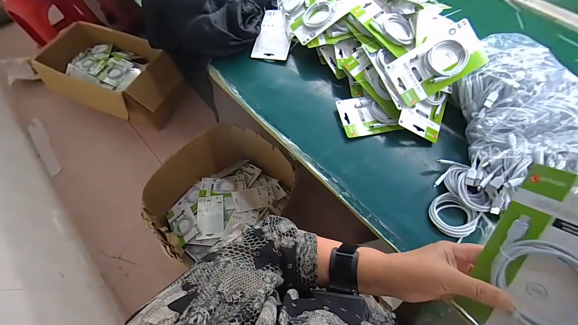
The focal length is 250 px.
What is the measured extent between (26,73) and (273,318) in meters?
2.380

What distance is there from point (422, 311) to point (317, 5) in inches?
41.73

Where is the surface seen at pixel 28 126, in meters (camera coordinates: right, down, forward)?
(-1.567, -0.219, 1.476)

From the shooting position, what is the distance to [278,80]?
63.9 centimetres

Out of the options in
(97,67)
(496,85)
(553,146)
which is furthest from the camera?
(97,67)

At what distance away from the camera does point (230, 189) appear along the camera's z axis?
1069 mm

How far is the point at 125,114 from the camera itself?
47.83 inches

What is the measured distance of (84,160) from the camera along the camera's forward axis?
1.385 metres

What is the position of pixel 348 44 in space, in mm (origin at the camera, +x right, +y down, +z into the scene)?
(148, -294, 613)

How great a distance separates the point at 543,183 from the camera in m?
0.247

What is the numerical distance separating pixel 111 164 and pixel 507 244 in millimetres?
1670

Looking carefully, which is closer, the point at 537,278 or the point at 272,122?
the point at 537,278

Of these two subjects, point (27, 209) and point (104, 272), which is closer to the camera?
point (27, 209)

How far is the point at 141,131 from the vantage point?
1.462 m

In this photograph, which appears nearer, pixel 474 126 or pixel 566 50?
pixel 474 126

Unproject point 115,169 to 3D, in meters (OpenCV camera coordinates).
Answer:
(-0.973, 0.042, 1.375)

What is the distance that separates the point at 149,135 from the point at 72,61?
546 millimetres

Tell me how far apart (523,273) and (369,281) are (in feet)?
0.508

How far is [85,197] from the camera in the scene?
4.232 feet

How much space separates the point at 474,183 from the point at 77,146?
183.1 cm

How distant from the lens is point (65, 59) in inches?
52.81

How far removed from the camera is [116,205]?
1.289 meters

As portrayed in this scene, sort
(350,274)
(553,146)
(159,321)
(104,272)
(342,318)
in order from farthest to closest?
(104,272), (553,146), (350,274), (342,318), (159,321)
